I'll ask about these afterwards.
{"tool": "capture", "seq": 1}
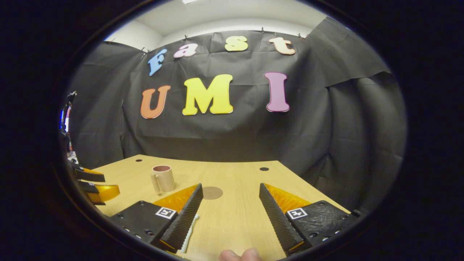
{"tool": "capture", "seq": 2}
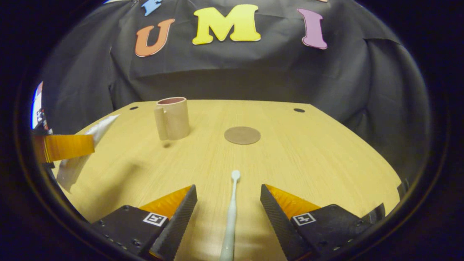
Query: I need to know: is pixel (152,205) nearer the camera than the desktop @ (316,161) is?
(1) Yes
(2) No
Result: 1
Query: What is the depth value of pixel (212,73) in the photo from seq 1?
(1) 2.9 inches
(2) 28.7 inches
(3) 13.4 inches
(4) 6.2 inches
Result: 2
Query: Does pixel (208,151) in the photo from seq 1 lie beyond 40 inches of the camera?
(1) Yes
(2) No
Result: 2
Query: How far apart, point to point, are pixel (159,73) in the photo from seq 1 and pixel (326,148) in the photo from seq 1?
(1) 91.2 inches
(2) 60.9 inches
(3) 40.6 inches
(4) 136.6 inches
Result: 2
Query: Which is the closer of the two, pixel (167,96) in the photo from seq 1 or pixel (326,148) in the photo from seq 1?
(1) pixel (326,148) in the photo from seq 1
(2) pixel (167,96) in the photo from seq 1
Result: 1
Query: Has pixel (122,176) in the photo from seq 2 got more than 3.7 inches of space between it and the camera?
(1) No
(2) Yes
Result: 2
